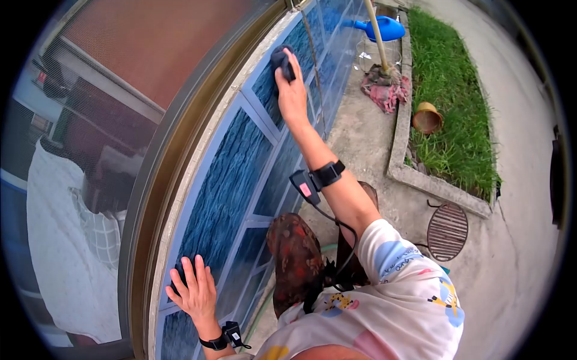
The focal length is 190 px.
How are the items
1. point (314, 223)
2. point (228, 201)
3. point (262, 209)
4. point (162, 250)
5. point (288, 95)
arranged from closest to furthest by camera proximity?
point (162, 250) < point (288, 95) < point (228, 201) < point (262, 209) < point (314, 223)

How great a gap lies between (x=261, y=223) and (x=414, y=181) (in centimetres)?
72.7

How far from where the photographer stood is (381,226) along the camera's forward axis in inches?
10.33

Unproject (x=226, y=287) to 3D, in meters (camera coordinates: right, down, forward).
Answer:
(-0.153, 0.286, 0.427)

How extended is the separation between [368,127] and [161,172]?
3.175ft

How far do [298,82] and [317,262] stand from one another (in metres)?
0.461

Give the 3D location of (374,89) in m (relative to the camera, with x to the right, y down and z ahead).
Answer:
(0.519, -0.525, 0.862)

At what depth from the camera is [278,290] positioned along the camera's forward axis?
45.6 cm

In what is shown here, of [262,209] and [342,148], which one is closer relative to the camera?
[262,209]

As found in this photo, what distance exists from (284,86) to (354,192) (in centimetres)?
22.1

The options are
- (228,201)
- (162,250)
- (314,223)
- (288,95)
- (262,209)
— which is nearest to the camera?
(162,250)

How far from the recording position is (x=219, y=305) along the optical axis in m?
0.420

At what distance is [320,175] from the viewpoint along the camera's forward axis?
1.081ft

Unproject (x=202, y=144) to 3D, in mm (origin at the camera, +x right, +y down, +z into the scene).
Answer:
(-114, -53, 240)

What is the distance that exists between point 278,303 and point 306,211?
1.696 ft

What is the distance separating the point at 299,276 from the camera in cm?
45.6

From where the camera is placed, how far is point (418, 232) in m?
0.721

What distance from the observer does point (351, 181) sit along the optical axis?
31.6cm

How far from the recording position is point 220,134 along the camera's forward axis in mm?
250

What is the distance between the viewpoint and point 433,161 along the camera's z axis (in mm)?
683

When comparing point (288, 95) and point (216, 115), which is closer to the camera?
point (216, 115)

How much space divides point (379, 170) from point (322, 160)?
2.186 feet
